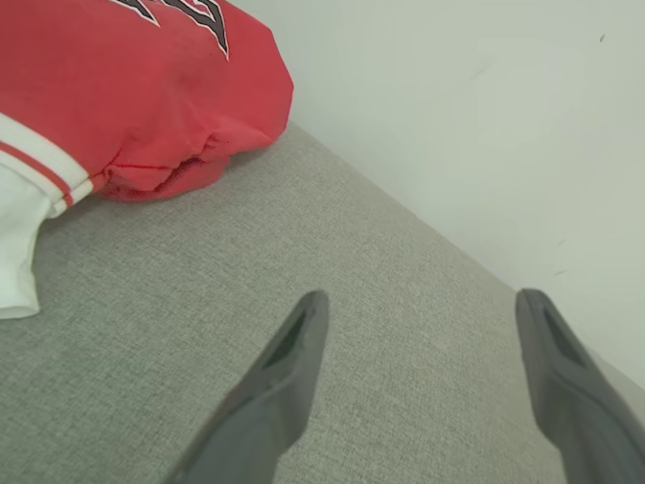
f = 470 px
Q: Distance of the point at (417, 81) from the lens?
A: 568 millimeters.
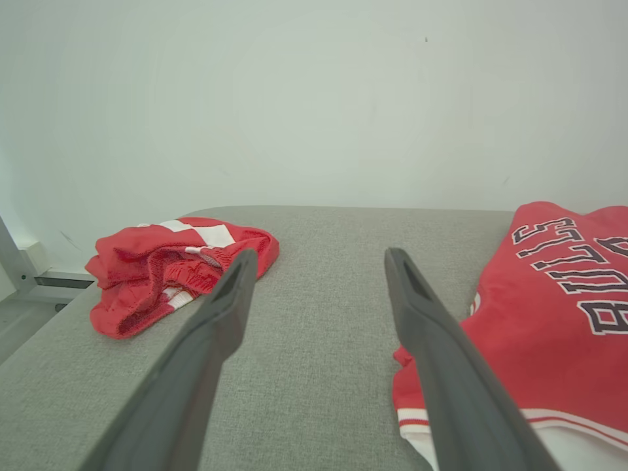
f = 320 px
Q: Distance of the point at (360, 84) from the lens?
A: 589 millimeters.
